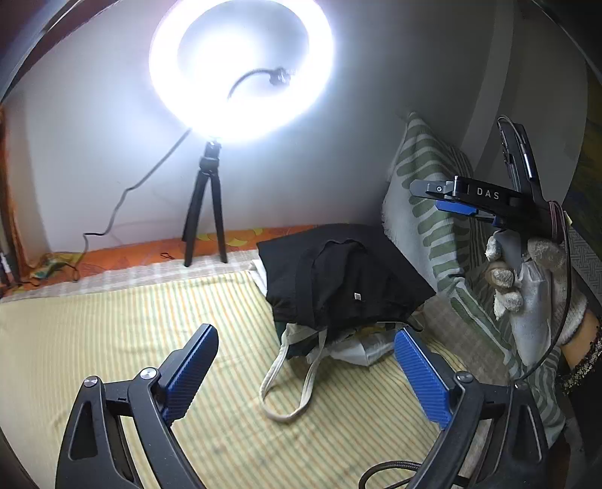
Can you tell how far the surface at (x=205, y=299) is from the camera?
31.5 centimeters or so.

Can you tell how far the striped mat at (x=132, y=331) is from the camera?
23.2 centimeters or so.

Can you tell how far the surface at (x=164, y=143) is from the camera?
28.7 centimeters or so.

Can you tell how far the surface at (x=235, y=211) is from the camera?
45.8 centimeters or so.

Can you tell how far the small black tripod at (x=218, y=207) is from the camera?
34.9 centimeters or so.

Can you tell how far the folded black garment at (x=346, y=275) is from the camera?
31.1 centimeters or so.

